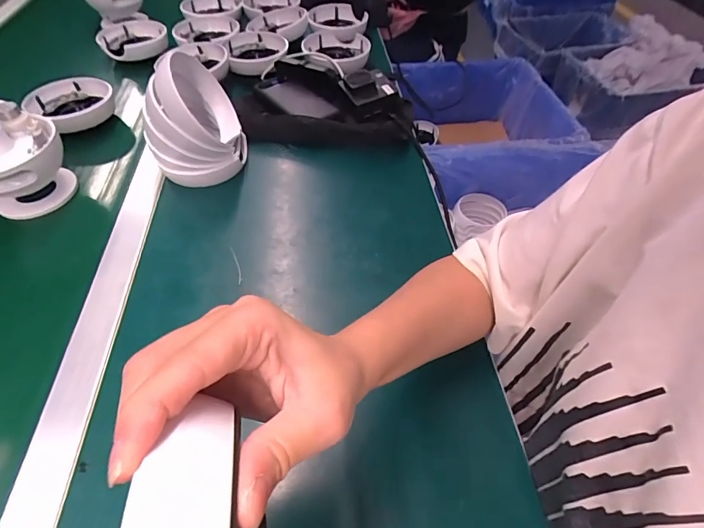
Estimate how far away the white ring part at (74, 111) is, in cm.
59.0
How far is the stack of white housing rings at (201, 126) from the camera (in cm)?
48.3
